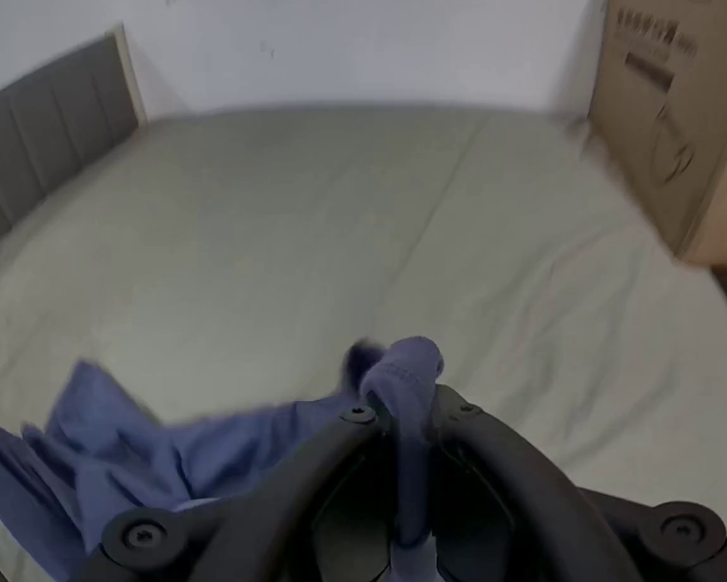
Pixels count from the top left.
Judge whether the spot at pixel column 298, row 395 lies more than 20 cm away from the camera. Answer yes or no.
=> yes
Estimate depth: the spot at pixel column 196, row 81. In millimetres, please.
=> Its depth is about 990 mm.
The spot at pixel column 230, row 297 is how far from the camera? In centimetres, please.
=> Estimated at 43.3 cm.
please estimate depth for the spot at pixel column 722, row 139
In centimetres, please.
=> The camera is 25.8 cm from the spot at pixel column 722, row 139.
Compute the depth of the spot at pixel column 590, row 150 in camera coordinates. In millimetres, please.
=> Roughly 617 mm.
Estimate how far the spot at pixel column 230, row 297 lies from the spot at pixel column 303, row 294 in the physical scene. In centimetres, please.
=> Just about 9.6 cm.
